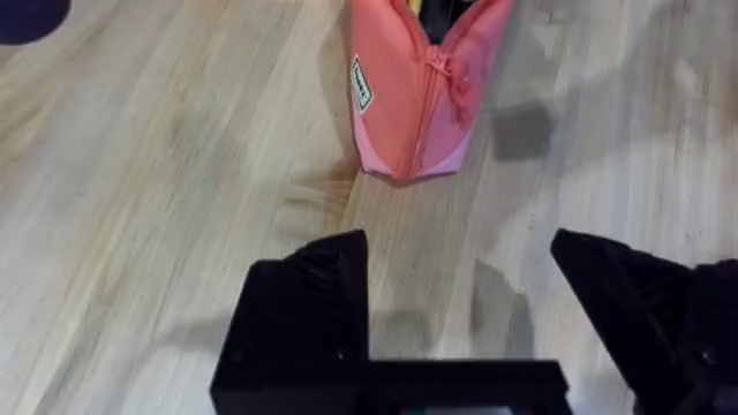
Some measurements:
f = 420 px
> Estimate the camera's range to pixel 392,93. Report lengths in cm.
26.6 centimetres.
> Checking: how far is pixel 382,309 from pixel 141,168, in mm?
199 millimetres.
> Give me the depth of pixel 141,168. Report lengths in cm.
30.1 centimetres.
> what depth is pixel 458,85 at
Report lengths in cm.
25.1 centimetres.
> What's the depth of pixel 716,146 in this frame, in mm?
360 millimetres.
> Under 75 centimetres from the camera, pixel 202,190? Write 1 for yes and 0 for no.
1
